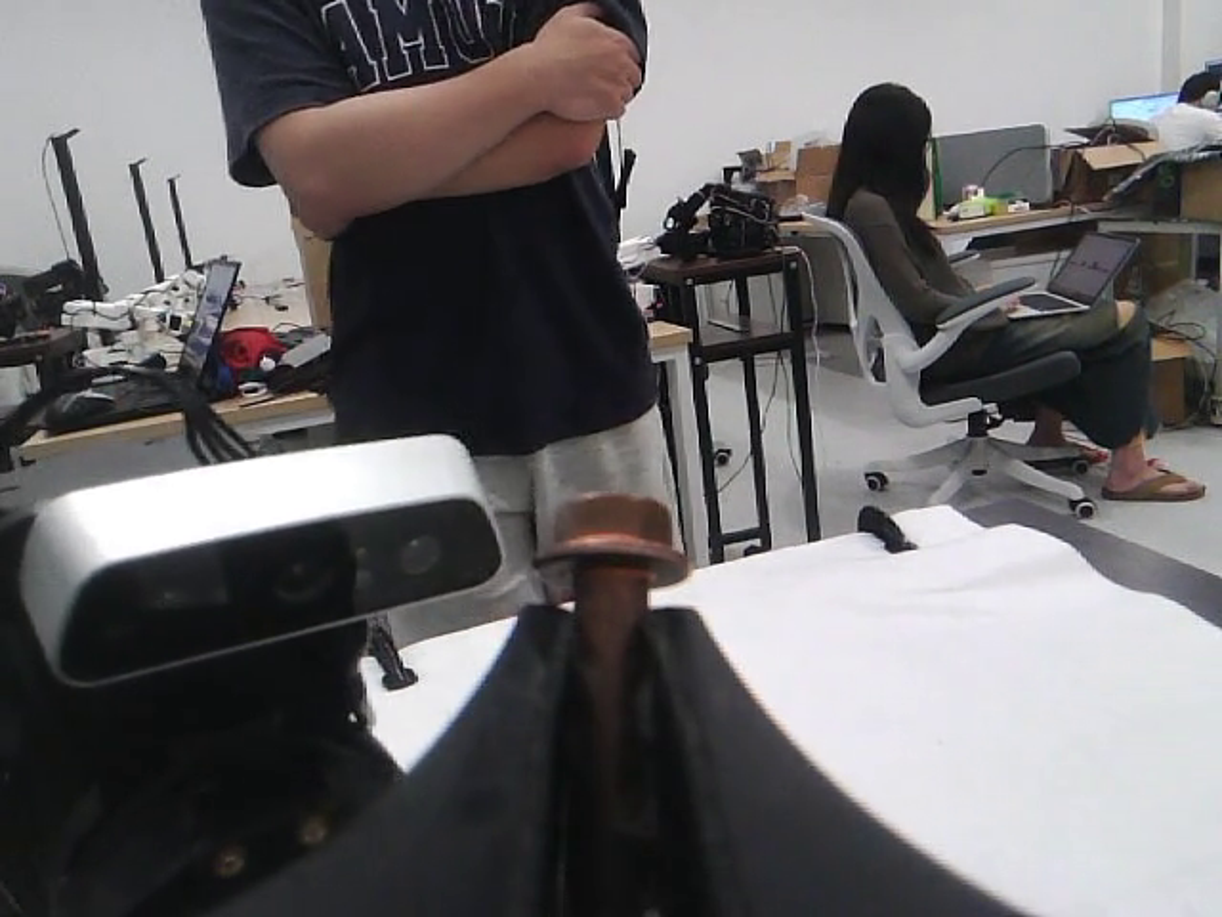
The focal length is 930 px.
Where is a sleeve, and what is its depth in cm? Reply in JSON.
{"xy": [277, 65], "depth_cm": 88.2}
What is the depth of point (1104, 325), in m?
2.56
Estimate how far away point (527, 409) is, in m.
1.03
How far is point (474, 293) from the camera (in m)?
0.99
